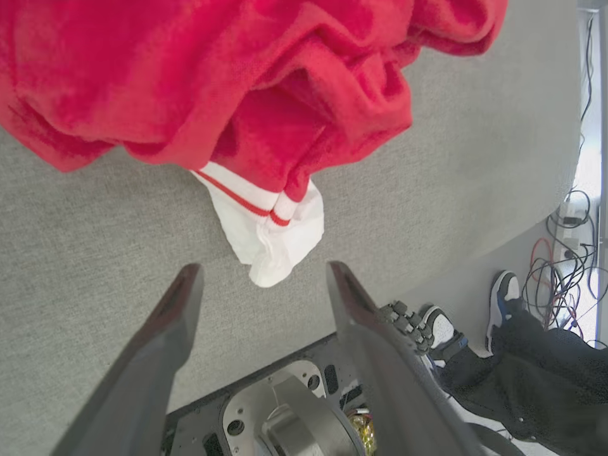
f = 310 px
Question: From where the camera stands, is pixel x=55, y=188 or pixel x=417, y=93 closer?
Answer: pixel x=55, y=188

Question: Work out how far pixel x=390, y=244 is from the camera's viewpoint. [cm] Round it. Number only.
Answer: 27

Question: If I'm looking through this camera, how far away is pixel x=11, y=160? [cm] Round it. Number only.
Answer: 13

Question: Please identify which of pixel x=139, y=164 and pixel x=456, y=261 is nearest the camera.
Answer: pixel x=139, y=164

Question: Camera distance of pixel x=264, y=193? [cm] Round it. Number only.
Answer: 14

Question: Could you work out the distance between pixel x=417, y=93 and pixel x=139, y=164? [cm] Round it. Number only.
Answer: 21

